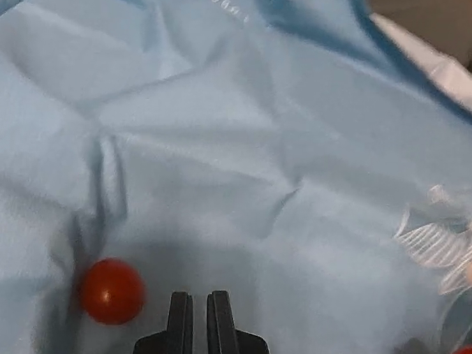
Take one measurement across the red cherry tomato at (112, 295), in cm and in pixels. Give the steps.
Actual size ≈ 2.7 cm
Edge pixels: (112, 258), (112, 324)
Size in pixels = 324 - 258 = 66 px
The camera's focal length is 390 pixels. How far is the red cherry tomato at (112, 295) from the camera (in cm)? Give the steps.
Depth = focal length × actual size / size in pixels = 390 × 2.7 / 66 = 16.0 cm
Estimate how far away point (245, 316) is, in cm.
19.0
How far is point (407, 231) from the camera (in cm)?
23.2
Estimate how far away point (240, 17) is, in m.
0.40
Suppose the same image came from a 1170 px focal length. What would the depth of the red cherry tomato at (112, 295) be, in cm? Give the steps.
Depth = focal length × actual size / size in pixels = 1170 × 2.7 / 66 = 47.9 cm
